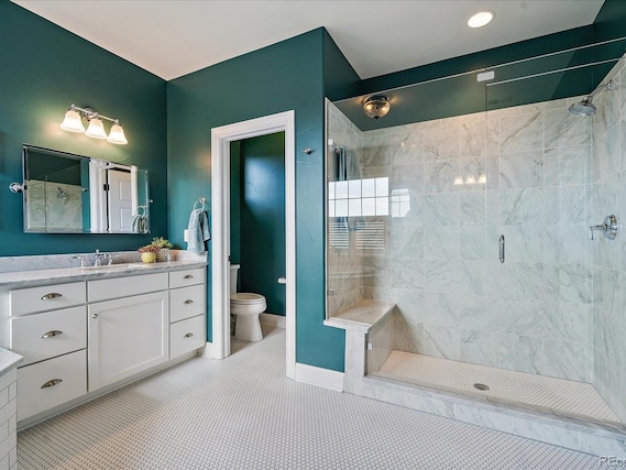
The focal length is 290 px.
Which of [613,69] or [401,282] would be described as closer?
[613,69]

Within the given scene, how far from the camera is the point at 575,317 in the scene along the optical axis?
213cm

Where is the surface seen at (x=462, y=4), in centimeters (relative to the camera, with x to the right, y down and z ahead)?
(100, -154, 191)

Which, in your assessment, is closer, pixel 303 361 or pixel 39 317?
pixel 39 317

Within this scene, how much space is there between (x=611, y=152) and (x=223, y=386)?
3025 mm

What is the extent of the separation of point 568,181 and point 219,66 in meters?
3.02

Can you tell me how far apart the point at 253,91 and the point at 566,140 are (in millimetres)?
2470

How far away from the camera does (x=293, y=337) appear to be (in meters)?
2.24

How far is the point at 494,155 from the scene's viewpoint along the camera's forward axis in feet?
7.68

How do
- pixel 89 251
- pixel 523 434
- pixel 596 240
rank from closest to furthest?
pixel 523 434 < pixel 596 240 < pixel 89 251

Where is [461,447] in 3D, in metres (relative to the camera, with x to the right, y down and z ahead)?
(0.78, 1.11, 1.49)

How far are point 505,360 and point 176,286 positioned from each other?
109 inches

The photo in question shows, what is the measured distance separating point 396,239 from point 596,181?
57.5 inches

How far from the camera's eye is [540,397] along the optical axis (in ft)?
6.03

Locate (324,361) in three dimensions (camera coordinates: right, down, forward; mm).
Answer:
(83, 934, 2122)

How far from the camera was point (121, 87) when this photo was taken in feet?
8.43

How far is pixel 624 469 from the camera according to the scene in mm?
1327

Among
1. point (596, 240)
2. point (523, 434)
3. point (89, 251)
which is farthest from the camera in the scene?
point (89, 251)

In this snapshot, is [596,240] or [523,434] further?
[596,240]

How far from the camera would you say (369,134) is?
2.69m

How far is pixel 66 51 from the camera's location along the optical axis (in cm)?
221

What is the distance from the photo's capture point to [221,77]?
8.57 feet

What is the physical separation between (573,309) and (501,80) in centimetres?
180
